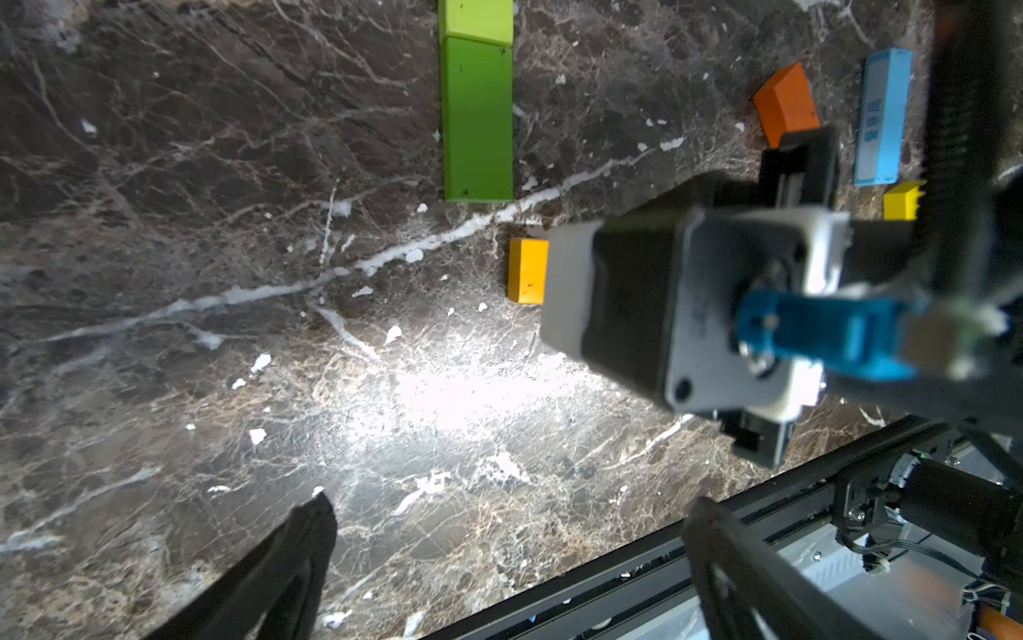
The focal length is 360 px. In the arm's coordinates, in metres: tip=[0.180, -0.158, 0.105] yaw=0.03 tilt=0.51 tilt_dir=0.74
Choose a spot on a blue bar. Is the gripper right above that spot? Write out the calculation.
Blue bar: at (890, 65)
Where the gripper would land: (430, 391)
Gap right in the image ≈ 0.328 m
Gap up in the image ≈ 0.185 m
Image right, in the arm's axes = (cos(yaw), sin(yaw)) = (cos(0.03), sin(0.03)) = (1.000, 0.030)
Image up, in the arm's axes = (-sin(yaw), cos(yaw)) = (-0.030, 1.000)
Move = gap right × image right + gap up × image up = 0.328 × (1.000, 0.030) + 0.185 × (-0.030, 1.000) = (0.322, 0.195) m
New position = tip + move = (0.180, -0.158) + (0.322, 0.195) = (0.502, 0.037) m
Length of the move = √(0.322² + 0.195²) = 0.376 m
Lined up (within 0.02 m)? 0.376 ≥ 0.02, so no
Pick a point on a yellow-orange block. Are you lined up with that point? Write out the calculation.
Yellow-orange block: at (527, 256)
Where the gripper would land: (430, 391)
Gap right in the image ≈ 0.046 m
Gap up in the image ≈ 0.062 m
Image right, in the arm's axes = (cos(yaw), sin(yaw)) = (cos(0.03), sin(0.03)) = (1.000, 0.030)
Image up, in the arm's axes = (-sin(yaw), cos(yaw)) = (-0.030, 1.000)
Move = gap right × image right + gap up × image up = 0.046 × (1.000, 0.030) + 0.062 × (-0.030, 1.000) = (0.044, 0.063) m
New position = tip + move = (0.180, -0.158) + (0.044, 0.063) = (0.224, -0.095) m
Length of the move = √(0.044² + 0.063²) = 0.077 m
Lined up (within 0.02 m)? 0.077 ≥ 0.02, so no
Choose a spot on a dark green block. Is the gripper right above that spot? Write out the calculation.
Dark green block: at (474, 63)
Where the gripper would land: (430, 391)
Gap right in the image ≈ 0.020 m
Gap up in the image ≈ 0.138 m
Image right, in the arm's axes = (cos(yaw), sin(yaw)) = (cos(0.03), sin(0.03)) = (1.000, 0.030)
Image up, in the arm's axes = (-sin(yaw), cos(yaw)) = (-0.030, 1.000)
Move = gap right × image right + gap up × image up = 0.020 × (1.000, 0.030) + 0.138 × (-0.030, 1.000) = (0.016, 0.139) m
New position = tip + move = (0.180, -0.158) + (0.016, 0.139) = (0.196, -0.019) m
Length of the move = √(0.016² + 0.139²) = 0.140 m
Lined up (within 0.02 m)? 0.140 ≥ 0.02, so no
